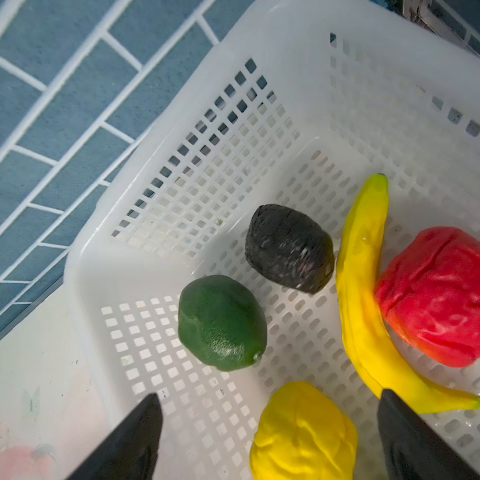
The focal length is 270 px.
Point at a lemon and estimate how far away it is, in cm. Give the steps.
Position in the image: (303, 428)
Endpoints: (257, 431), (356, 431)
Apparent span = 356 − 257 = 99 px
True span ≈ 6.2 cm
Depth = focal length × true span ÷ apparent span = 270 × 6.2 ÷ 99 = 16.9 cm
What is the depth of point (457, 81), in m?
0.12
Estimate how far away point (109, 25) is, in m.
0.19
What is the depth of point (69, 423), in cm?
33.8
